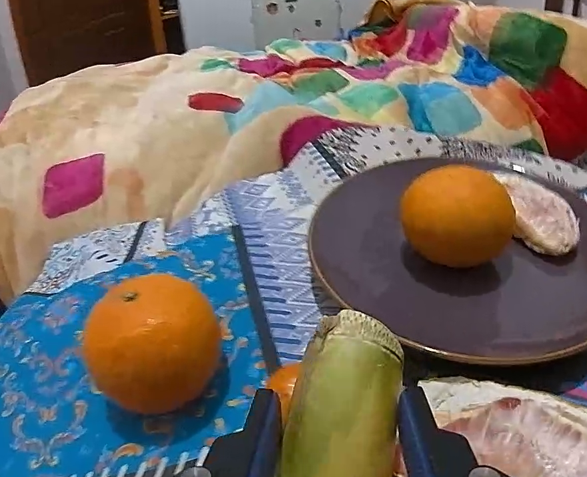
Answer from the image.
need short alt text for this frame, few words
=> Gripper holding green stalk near oranges
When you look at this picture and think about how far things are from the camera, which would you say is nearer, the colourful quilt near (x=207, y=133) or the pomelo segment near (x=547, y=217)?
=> The pomelo segment.
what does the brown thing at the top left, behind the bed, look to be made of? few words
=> dark wood
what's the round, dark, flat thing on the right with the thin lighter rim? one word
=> plate
